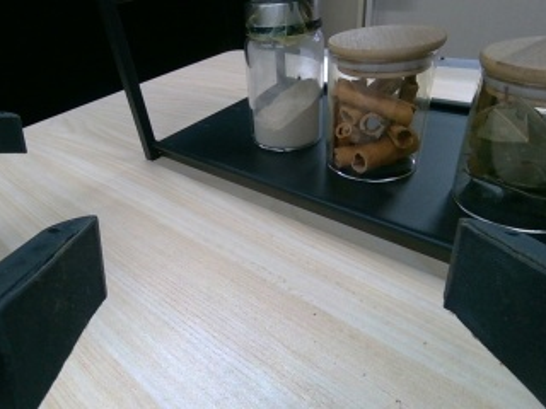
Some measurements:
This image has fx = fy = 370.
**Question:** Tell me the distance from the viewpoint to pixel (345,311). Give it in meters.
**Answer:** 0.204 meters

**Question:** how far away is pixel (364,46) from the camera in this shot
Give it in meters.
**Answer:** 0.248 meters

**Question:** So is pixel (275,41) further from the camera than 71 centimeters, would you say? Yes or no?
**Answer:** No

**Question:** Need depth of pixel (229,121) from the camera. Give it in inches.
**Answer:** 16.0 inches

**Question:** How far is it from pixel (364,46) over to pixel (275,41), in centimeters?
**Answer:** 7.5 centimeters

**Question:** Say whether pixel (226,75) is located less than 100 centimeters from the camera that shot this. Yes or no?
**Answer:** Yes

